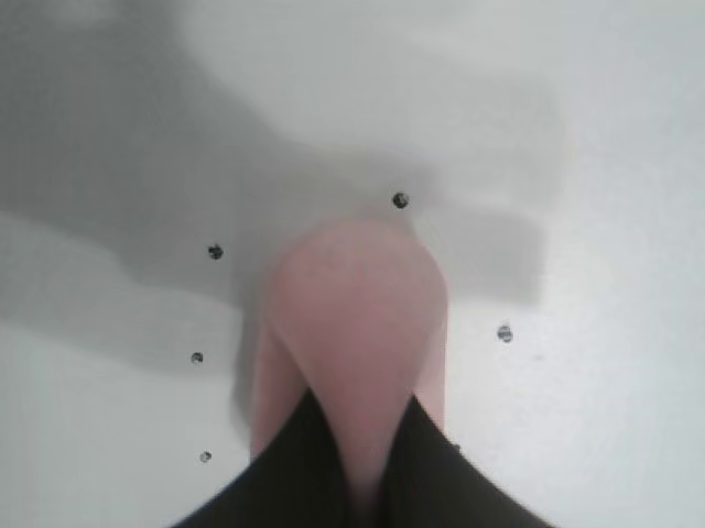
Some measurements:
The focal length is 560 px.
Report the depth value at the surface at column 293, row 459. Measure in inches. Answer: 3.1 in
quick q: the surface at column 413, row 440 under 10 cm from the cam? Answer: yes
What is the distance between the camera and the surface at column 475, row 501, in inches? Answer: 2.8 in
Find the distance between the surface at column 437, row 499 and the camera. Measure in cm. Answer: 7.0 cm
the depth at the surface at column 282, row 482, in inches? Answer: 2.9 in
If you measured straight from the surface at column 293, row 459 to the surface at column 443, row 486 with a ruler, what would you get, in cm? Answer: 2.1 cm
